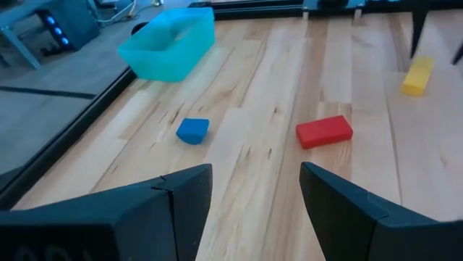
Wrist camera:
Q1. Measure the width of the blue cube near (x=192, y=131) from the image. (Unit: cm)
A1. 4.0 centimeters

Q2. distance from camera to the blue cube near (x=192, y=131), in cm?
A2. 31.4 centimeters

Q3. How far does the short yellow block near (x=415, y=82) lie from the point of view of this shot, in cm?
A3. 31.6 centimeters

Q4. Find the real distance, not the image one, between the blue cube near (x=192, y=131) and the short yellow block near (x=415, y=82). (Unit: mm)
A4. 311 millimeters

